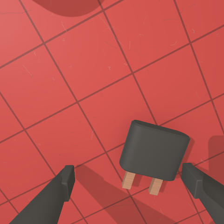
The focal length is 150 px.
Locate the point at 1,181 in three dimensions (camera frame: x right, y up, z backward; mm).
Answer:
(-88, -56, -121)

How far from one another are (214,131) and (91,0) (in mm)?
130

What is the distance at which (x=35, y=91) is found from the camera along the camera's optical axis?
0.108 meters

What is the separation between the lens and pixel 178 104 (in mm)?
115

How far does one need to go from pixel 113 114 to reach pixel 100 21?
0.064 m

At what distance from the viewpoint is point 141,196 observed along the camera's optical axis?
12.9 cm

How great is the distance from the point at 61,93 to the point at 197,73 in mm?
100

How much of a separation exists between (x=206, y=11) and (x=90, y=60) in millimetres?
85

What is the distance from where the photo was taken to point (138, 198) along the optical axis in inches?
5.09

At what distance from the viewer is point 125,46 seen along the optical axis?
0.105 metres

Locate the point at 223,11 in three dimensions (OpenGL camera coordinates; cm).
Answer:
(7.6, 6.9, -10.3)

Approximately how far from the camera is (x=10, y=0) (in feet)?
0.317

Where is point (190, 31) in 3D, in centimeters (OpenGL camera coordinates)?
(5.4, 5.6, -10.5)

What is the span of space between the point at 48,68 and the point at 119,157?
8.5cm

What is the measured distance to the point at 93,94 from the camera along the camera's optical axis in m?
0.110

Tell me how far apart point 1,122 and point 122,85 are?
9.3 centimetres

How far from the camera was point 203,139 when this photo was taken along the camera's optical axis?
12.1 cm

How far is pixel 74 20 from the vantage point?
0.330 feet
